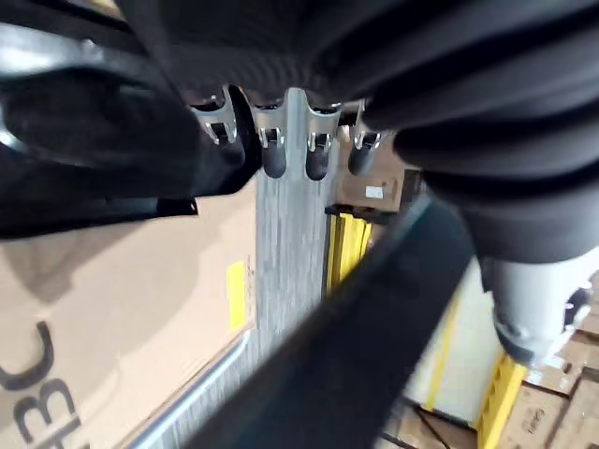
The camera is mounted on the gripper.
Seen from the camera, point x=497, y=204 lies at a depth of 3.5 in.
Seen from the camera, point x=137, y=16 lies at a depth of 2.4 in.
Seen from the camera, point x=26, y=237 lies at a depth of 8.2 in.
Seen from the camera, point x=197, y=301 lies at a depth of 14.7 in.
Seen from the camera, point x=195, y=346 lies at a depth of 15.2 in.
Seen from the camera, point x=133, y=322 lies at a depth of 11.9 in.
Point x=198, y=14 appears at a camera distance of 2.4 in.
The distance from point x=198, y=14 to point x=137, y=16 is 0.5 in.
